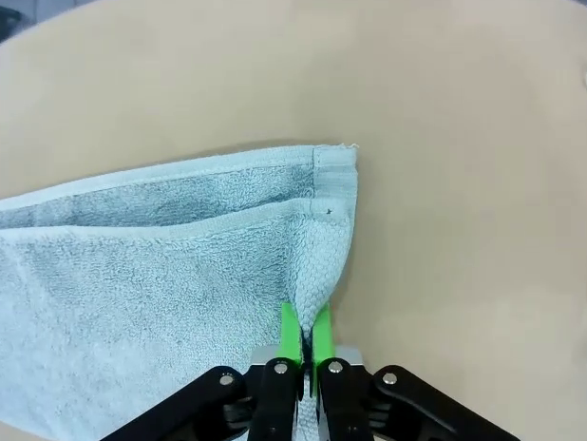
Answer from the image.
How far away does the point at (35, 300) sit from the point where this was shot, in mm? 151
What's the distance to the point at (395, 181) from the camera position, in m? 0.149
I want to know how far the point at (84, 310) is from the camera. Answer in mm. 150
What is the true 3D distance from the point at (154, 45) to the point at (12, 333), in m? 0.190
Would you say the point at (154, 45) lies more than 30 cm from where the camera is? No.
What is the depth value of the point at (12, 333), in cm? 15.6
